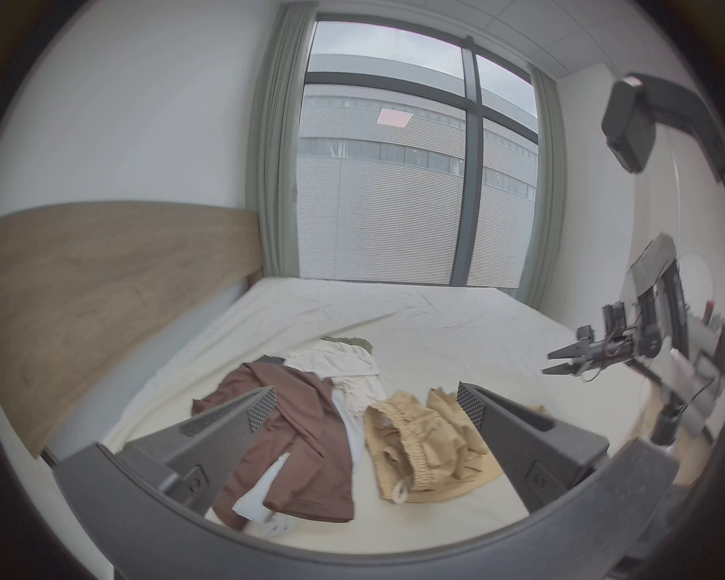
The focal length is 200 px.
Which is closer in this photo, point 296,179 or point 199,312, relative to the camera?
point 199,312

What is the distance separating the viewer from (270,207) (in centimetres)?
115.3

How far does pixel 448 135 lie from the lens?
4.238ft

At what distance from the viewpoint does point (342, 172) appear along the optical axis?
1312 mm

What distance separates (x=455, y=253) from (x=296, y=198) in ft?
4.494

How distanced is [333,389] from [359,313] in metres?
0.486

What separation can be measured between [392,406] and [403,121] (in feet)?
5.920

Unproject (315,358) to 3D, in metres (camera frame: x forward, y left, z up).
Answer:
(0.532, 0.134, -0.196)

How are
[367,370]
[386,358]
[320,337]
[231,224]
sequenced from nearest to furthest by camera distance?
[367,370], [386,358], [320,337], [231,224]

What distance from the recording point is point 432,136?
128.4 cm

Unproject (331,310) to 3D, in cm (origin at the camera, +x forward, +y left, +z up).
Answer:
(90.3, 14.3, -9.8)

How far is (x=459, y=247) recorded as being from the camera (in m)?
1.566

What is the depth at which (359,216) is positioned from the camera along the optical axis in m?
1.427

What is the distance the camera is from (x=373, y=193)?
4.552 ft

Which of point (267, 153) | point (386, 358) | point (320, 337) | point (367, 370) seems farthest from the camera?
point (267, 153)

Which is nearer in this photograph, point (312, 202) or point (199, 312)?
point (199, 312)

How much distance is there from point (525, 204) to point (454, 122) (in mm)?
1003

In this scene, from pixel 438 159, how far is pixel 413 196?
39.8 centimetres

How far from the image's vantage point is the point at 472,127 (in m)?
1.207

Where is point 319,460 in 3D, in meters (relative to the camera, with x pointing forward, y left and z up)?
(0.257, 0.072, -0.284)

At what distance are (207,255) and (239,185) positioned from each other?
2.124 ft

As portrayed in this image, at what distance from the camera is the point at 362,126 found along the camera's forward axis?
121.3cm

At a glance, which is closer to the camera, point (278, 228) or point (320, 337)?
point (320, 337)
